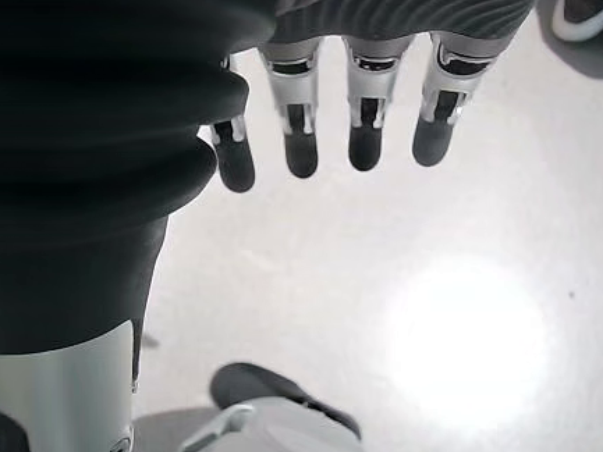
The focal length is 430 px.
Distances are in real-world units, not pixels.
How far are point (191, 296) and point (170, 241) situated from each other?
0.088m

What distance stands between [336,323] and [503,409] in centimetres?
25.5

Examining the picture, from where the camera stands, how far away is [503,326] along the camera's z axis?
0.599m

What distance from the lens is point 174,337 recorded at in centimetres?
60.1

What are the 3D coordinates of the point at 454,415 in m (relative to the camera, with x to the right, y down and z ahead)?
(0.206, 0.255, 0.564)

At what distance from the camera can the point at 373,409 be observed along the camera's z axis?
567mm

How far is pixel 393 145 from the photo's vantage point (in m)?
0.689

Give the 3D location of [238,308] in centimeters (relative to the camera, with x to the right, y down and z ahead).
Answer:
(-8.7, 11.6, 61.2)

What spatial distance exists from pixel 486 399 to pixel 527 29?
64.5 centimetres

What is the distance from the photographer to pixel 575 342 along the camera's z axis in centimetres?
59.1

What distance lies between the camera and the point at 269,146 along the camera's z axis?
68.8 cm

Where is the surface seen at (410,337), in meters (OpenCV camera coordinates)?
(0.153, 0.157, 0.595)

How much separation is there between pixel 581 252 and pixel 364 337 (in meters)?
0.363

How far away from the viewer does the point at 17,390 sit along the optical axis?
55 mm

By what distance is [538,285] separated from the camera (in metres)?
0.617

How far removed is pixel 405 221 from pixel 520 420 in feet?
1.034

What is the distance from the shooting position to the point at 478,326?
59.9cm

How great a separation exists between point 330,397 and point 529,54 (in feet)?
2.203
